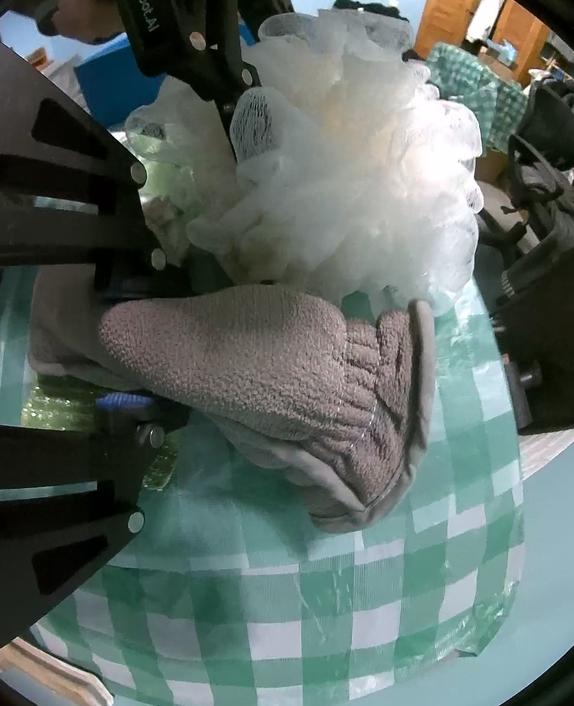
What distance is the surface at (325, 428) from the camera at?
The camera sees the surface at (325, 428) at a depth of 8.1 cm.

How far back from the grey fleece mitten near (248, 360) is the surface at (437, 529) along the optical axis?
With the grey fleece mitten near (248, 360) set to zero depth, the surface at (437, 529) sits at 7.3 cm.

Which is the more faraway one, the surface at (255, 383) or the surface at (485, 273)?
Of the surface at (255, 383) and the surface at (485, 273), the more remote from the camera is the surface at (485, 273).

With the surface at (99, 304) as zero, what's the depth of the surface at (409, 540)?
Depth-wise, the surface at (409, 540) exceeds the surface at (99, 304) by 7.5 cm.

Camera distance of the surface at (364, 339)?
The z-distance from the camera to the surface at (364, 339) is 8.6 cm.

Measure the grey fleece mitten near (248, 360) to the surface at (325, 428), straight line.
Straight-line distance, the grey fleece mitten near (248, 360) to the surface at (325, 428): 3.0 cm.

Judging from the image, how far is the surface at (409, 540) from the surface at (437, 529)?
Between the surface at (409, 540) and the surface at (437, 529), the distance is 2.2 cm.

